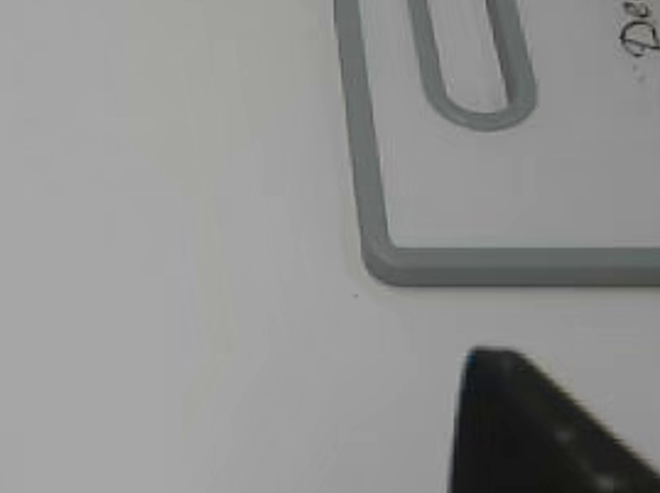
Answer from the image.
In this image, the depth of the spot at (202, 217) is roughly 16 in.
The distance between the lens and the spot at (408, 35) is 18 in.
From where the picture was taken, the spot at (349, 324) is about 15 in away.
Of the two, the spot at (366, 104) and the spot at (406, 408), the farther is the spot at (366, 104).
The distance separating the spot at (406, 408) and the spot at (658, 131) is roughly 5 in.
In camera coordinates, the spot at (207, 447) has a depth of 14 in.
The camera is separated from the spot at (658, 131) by 17 in.
